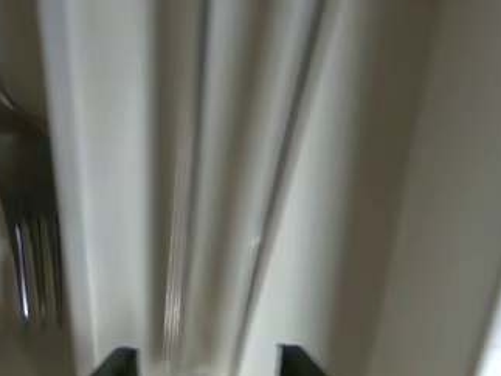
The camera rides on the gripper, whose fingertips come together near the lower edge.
[request] From the wrist camera view, how far is the thin metal utensil @ (16, 135) from the fingertips? (Unit: mm)
[reply] 94 mm
